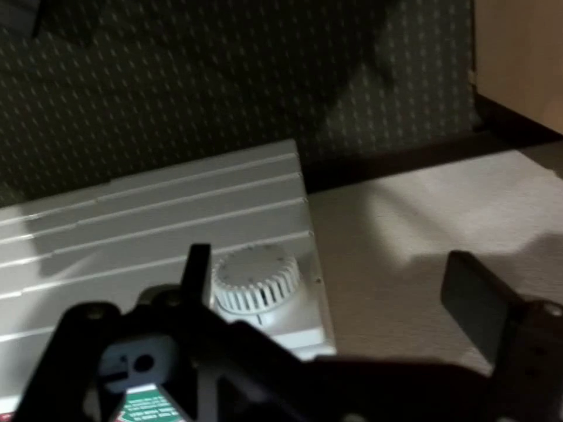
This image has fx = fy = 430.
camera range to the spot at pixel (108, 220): 55.5 centimeters
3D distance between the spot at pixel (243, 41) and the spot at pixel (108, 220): 41.2 centimeters
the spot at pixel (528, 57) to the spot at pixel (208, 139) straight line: 54.1 centimeters
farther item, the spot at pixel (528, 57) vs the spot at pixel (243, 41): The spot at pixel (243, 41)
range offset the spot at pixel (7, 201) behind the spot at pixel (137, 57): 13.0 centimeters
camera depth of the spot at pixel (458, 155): 79.6 centimeters
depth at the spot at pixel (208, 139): 85.0 centimeters
